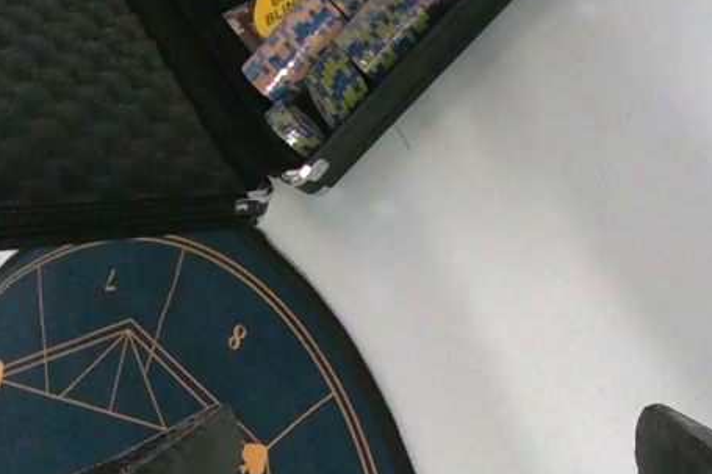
Q1. Do we move right or left to line up with the blue disc?
A1. left

Q2. How far must the end effector move forward until its tips are level with the blue disc? Measure in cm.
A2. 23.2

